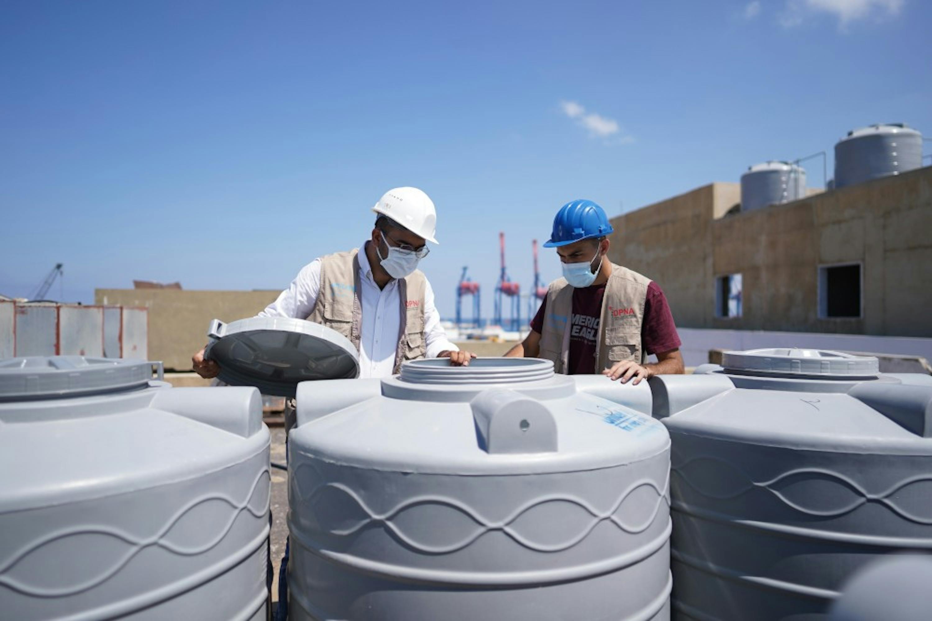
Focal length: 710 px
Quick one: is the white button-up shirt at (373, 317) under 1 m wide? Yep.
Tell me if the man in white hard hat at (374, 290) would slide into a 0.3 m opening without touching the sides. Nope.
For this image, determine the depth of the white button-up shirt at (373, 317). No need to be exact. 2.8 m.
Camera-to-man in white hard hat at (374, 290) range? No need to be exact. 2.8 m.
